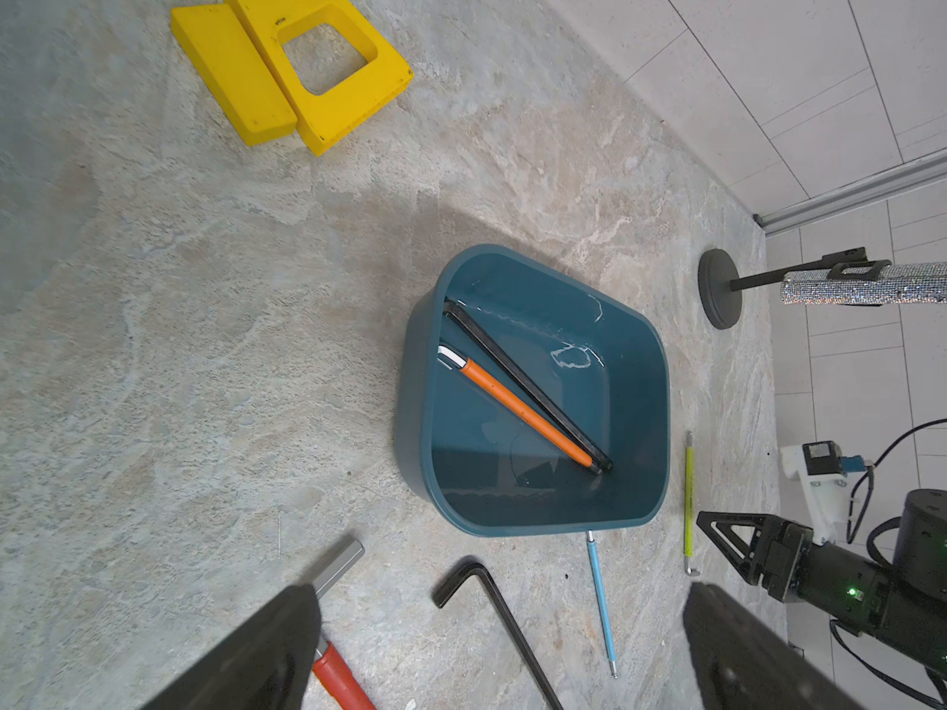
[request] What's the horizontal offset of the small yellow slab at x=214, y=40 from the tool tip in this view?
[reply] 149 millimetres to the left
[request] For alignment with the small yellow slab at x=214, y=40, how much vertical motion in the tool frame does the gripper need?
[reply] 139 millimetres up
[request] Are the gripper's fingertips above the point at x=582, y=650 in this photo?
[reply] yes
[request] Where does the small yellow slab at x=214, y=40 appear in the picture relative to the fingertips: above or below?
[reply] above
